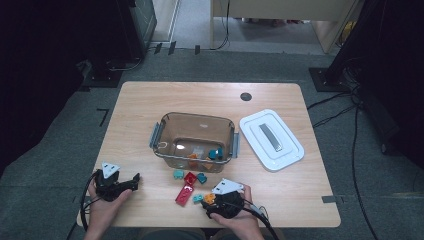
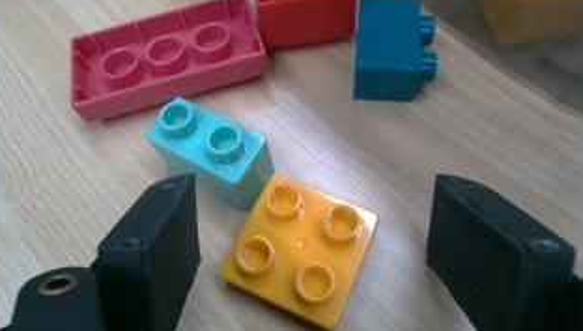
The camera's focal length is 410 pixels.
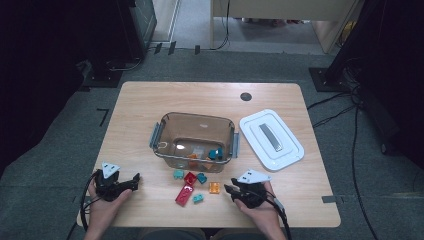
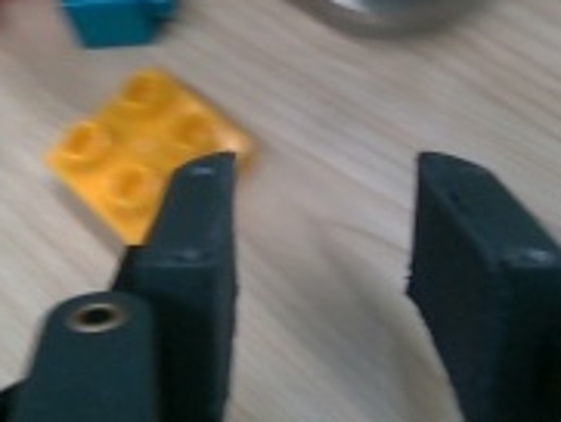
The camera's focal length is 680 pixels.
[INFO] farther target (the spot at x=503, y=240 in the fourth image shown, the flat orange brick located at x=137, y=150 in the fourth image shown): flat orange brick located at x=137, y=150 in the fourth image shown
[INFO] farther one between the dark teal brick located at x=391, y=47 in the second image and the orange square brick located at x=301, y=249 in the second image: dark teal brick
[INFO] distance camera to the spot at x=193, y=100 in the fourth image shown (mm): 143
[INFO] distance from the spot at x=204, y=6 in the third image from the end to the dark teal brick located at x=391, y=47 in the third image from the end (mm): 67
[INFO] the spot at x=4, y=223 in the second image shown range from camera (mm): 124
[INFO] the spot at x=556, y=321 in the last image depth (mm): 72
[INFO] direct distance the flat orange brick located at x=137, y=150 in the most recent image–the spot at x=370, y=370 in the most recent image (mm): 63
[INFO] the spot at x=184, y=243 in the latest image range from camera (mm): 75
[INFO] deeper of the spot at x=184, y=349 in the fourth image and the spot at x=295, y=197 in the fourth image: spot at x=295, y=197 in the fourth image
